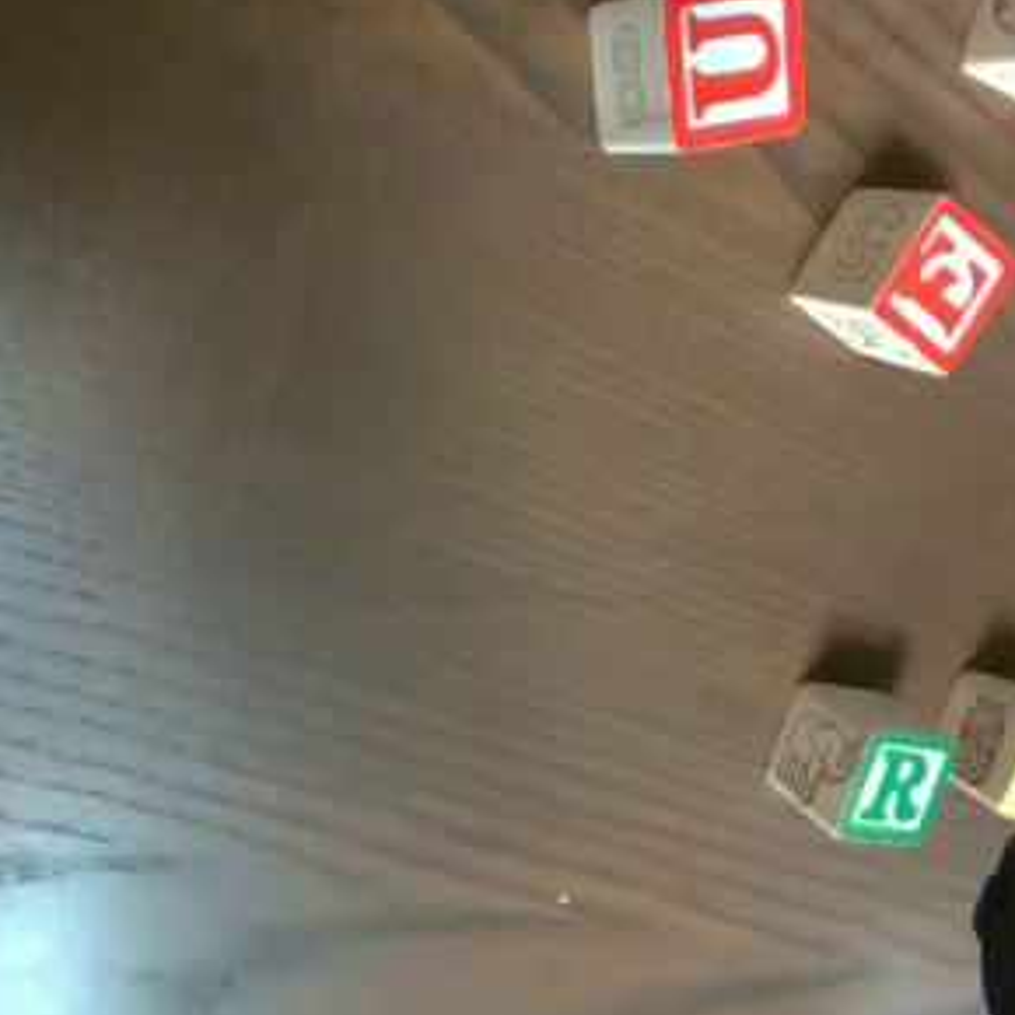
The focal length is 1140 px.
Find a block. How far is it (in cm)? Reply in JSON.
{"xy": [701, 40], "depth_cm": 21.4}
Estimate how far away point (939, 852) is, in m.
0.344
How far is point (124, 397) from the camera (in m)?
0.226
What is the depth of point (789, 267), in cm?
26.9
